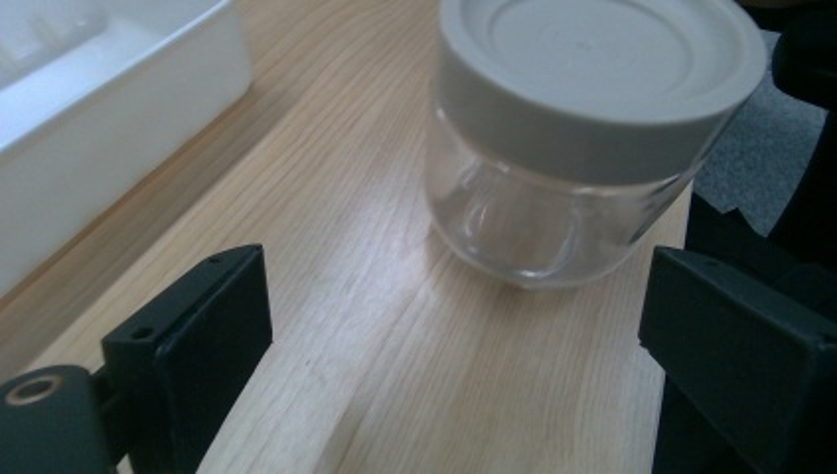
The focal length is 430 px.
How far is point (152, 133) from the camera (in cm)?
17.4
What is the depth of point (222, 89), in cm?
19.8
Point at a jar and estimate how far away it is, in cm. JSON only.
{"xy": [559, 153], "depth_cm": 9.5}
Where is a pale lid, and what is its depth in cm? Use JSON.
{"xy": [595, 87], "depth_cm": 10.3}
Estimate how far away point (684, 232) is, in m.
0.181
